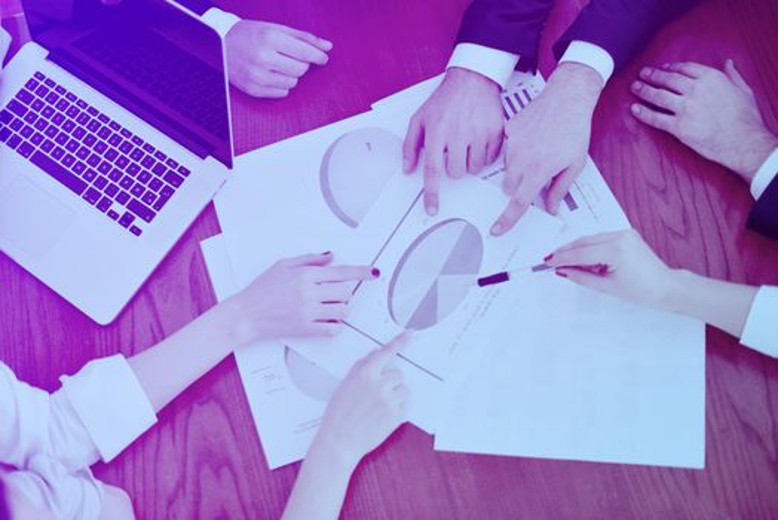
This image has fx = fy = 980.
Distance, the white shirt cuff at (110, 404) to the pen at (535, 269)?
~446 millimeters
What's the length of the vector from point (118, 173) to point (49, 63)?
The distance is about 159 millimeters.
Compute the depth of the white shirt cuff at (110, 404) in camera coordinates.
About 976 millimeters.
